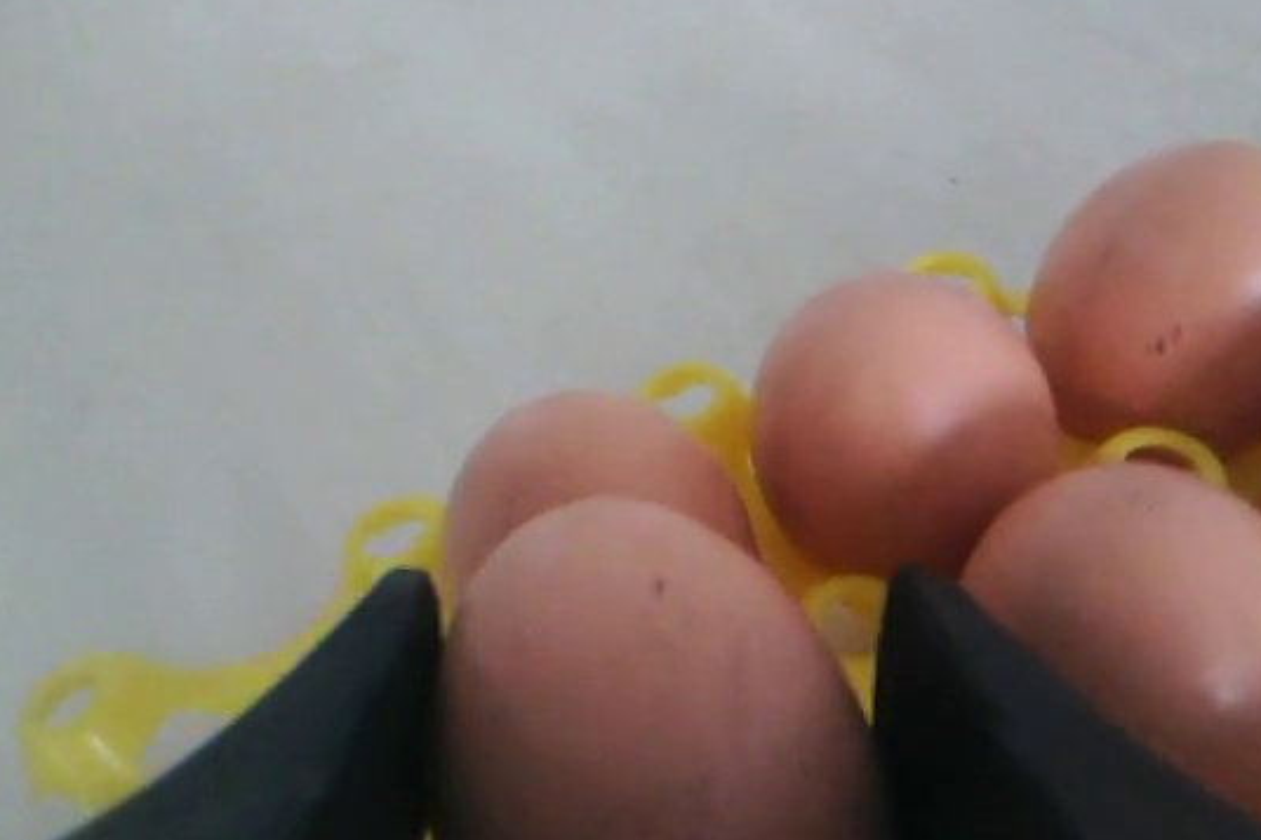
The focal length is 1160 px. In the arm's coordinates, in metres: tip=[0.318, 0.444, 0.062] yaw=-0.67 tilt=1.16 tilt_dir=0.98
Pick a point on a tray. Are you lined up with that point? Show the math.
Tray: pixel (95, 728)
Going straight down, the gripper lands at: (664, 648)
Gap right in the image ≈ -0.082 m
Gap up in the image ≈ 0.014 m (measured in the arm's xy plane; from this camera angle, the point appears below the landing spot)
Image right, in the arm's axes = (cos(yaw), sin(yaw)) = (cos(-0.67), sin(-0.67)) = (0.784, -0.621)
Image up, in the arm's axes = (-sin(yaw), cos(yaw)) = (0.621, 0.784)
Move = gap right × image right + gap up × image up = -0.082 × (0.784, -0.621) + 0.014 × (0.621, 0.784) = (-0.056, 0.062) m
Goal = tip + move = (0.318, 0.444) + (-0.056, 0.062) = (0.262, 0.506) m
Distance to move = √((-0.056)² + 0.062²) = 0.084 m
Lined up (within 0.02 m)? 0.084 ≥ 0.02, so no
